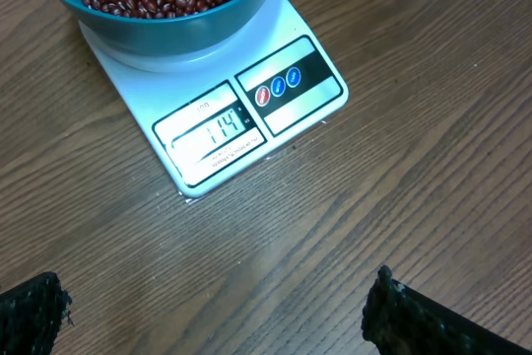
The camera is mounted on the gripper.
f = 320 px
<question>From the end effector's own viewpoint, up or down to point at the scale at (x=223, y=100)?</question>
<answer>Going by the hand-eye camera, the hand must shift toward the scale at (x=223, y=100) up.</answer>
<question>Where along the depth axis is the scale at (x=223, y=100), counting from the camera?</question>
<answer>From the look of it, the scale at (x=223, y=100) is 23.6 centimeters from the camera.</answer>
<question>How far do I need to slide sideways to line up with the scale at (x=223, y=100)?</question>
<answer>The lateral move that lines the hand up with the scale at (x=223, y=100) is 0.2 centimeters right.</answer>
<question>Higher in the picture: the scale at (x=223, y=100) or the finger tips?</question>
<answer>In the picture, the scale at (x=223, y=100) appears higher than the finger tips.</answer>
